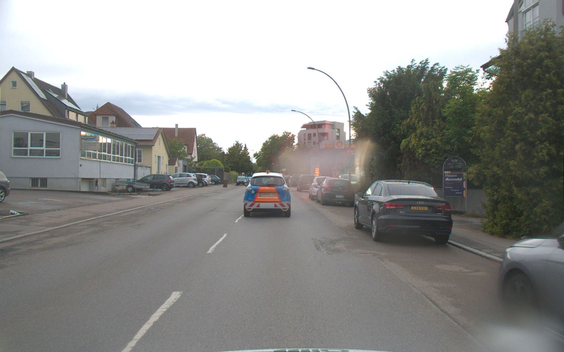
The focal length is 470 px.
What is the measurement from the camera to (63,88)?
63499 millimetres

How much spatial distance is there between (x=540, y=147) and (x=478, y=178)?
2677mm

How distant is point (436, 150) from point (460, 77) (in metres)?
3.49

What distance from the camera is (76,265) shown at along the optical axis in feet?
26.9

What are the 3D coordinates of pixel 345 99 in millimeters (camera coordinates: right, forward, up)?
(4789, 38999, 5791)

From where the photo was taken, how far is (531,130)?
1109 centimetres

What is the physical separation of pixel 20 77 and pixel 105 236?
4888 centimetres

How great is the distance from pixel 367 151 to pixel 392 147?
2373 millimetres

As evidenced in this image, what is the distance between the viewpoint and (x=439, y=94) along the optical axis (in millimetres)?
21626

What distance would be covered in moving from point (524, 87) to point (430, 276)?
6.81 m

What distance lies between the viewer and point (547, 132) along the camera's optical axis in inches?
429

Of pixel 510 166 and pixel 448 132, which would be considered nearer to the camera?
pixel 510 166

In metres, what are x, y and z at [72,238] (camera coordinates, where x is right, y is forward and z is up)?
(-5.24, 11.59, -1.53)

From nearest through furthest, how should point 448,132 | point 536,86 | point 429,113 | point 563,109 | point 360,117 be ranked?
point 563,109, point 536,86, point 448,132, point 429,113, point 360,117

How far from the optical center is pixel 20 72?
5342 centimetres

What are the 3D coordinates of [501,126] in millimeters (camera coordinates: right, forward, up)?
(5423, 11961, 1118)

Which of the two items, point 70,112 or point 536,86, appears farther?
point 70,112

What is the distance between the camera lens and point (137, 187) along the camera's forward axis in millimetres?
40237

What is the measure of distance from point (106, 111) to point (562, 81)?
70.3 m

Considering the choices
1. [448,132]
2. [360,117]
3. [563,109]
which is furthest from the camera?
[360,117]

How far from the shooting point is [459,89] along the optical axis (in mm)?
19201

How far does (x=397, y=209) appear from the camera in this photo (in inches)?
415

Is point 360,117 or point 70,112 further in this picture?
point 70,112
